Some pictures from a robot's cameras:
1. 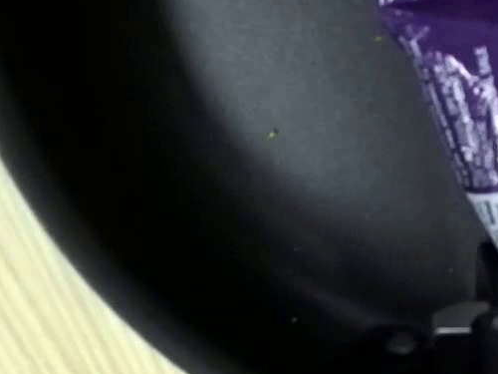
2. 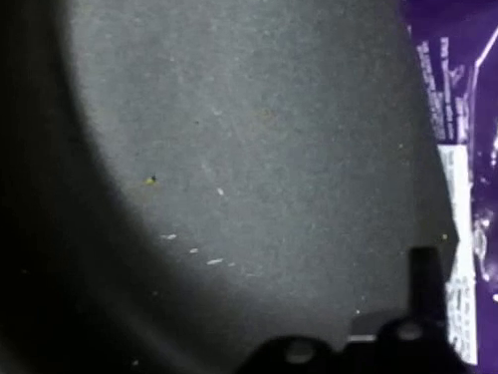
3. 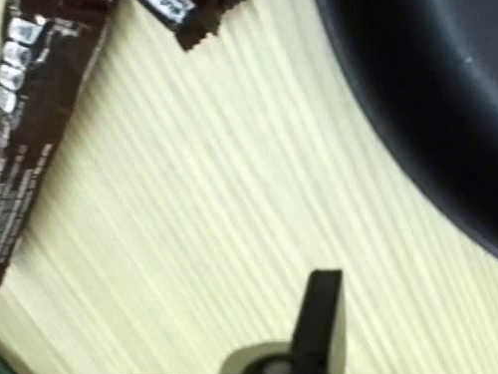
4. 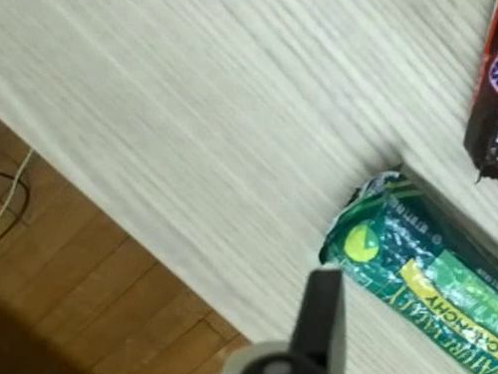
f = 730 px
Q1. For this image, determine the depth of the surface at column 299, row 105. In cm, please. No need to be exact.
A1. That's 28 cm.

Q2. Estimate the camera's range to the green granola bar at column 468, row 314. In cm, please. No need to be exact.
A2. Approximately 26 cm.

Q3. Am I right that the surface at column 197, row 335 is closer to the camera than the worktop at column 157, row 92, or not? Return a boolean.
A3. False

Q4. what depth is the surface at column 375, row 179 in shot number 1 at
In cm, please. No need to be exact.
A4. About 23 cm.

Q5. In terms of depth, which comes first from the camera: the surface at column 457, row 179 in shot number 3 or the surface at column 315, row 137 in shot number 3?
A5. The surface at column 457, row 179 in shot number 3 is nearer.

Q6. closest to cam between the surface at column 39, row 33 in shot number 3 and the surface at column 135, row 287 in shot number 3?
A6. The surface at column 39, row 33 in shot number 3.

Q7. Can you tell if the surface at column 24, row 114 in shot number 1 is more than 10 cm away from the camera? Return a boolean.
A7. True

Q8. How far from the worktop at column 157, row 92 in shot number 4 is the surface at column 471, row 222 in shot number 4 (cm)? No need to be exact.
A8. Straight line: 13 cm.

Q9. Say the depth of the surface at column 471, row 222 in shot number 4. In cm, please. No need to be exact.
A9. Close to 28 cm.

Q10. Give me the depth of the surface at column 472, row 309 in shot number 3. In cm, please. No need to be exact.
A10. I'd say 29 cm.

